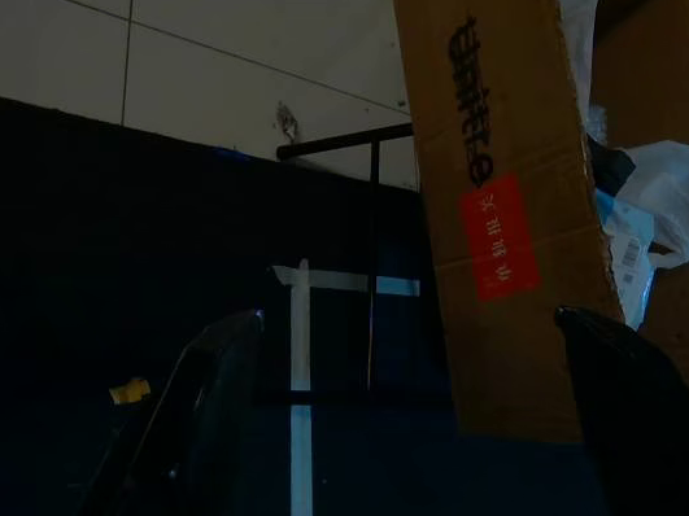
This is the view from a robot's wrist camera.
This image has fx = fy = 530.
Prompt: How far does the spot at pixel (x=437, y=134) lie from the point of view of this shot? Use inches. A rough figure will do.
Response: 20 in

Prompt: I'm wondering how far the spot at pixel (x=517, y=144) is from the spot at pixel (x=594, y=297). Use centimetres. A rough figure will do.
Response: 14 cm

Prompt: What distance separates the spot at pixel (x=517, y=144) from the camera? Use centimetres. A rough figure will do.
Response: 43 cm

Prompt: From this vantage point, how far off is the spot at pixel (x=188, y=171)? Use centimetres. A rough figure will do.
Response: 83 cm

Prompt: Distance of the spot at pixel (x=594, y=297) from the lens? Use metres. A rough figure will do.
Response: 0.37 m

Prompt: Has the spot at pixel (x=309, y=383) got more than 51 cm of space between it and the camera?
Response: Yes

